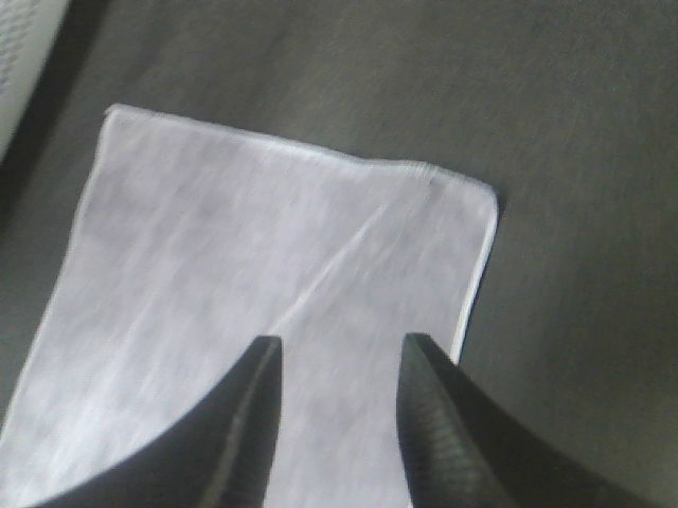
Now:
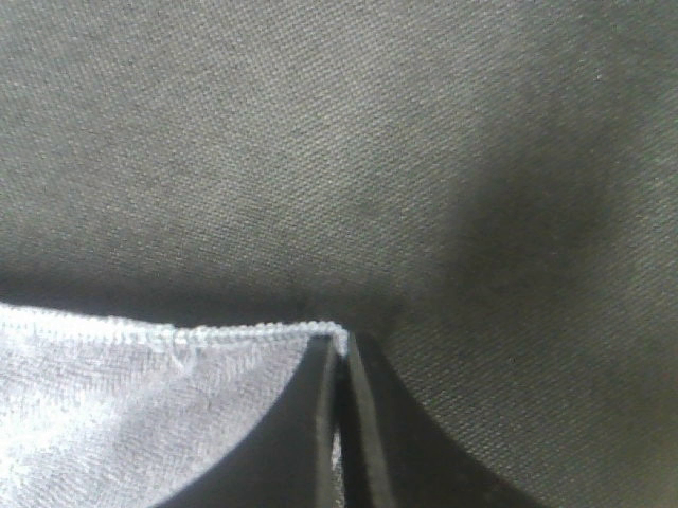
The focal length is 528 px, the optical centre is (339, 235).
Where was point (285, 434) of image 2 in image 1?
on the gripper
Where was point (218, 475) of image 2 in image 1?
on the gripper
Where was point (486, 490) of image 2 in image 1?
on the gripper
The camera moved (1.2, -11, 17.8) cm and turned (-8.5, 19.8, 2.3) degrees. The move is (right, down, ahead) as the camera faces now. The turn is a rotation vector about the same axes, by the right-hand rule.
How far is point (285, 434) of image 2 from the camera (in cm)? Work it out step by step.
Match in image 1: it moves with the camera, so can't triangulate
Estimated depth: about 7.7 cm
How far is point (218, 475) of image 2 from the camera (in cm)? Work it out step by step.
Match in image 1: it moves with the camera, so can't triangulate
Estimated depth: about 6.6 cm
